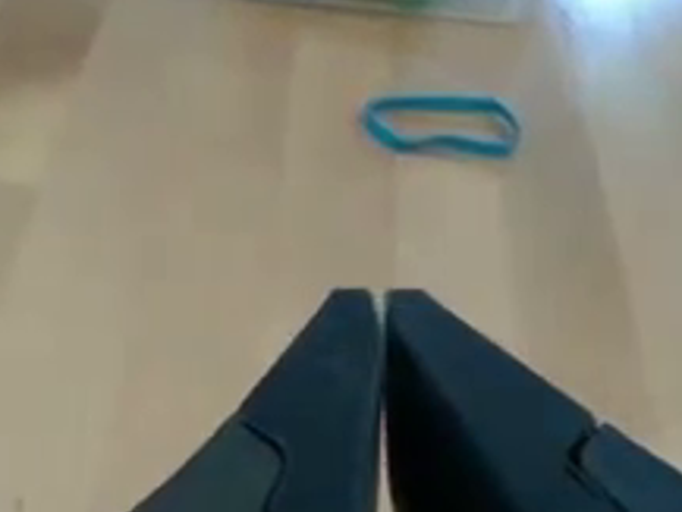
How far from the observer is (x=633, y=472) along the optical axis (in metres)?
0.070

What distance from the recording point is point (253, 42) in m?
0.484

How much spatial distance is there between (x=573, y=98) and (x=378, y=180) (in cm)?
13.0

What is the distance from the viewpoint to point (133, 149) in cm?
41.6

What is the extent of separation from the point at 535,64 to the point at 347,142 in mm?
130

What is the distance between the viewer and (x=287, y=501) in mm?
64

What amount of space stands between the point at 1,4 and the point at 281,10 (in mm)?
139

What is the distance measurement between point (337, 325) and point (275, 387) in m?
0.014

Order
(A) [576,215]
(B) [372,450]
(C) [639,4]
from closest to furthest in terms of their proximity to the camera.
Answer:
(B) [372,450]
(A) [576,215]
(C) [639,4]

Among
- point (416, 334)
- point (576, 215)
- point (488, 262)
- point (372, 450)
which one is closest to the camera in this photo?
point (372, 450)

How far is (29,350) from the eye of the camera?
0.339m

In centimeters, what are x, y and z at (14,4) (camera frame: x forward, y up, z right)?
(46.7, 12.0, -15.7)

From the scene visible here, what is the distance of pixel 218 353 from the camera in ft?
1.168

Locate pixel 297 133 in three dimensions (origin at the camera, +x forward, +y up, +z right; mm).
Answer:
(445, 54, -20)

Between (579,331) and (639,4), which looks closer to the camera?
(579,331)

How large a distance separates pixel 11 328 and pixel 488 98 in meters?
0.252

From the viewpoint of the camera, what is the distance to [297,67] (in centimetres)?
47.8

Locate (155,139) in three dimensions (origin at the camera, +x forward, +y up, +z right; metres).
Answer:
(0.424, 0.049, -0.079)

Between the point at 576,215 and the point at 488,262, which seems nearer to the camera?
the point at 488,262

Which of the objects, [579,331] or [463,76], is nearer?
[579,331]

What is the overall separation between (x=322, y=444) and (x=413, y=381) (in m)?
0.018

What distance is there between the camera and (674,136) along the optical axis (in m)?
0.505

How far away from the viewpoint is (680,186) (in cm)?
47.8
